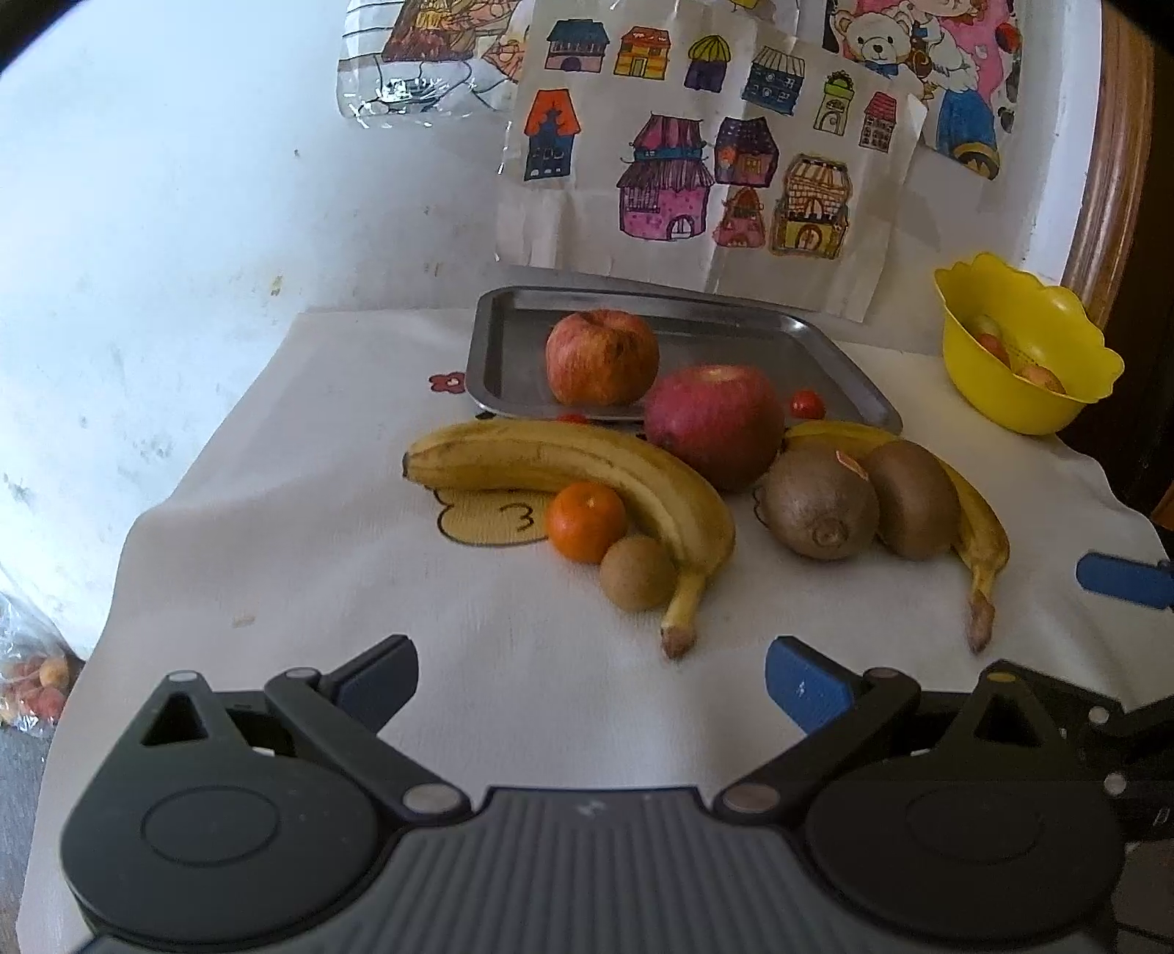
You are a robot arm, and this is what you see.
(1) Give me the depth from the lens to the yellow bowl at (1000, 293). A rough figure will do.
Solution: 18in
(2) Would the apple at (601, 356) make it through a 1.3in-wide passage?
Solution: no
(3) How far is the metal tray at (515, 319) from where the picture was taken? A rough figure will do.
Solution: 17in
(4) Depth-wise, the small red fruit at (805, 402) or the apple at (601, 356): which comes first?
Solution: the apple
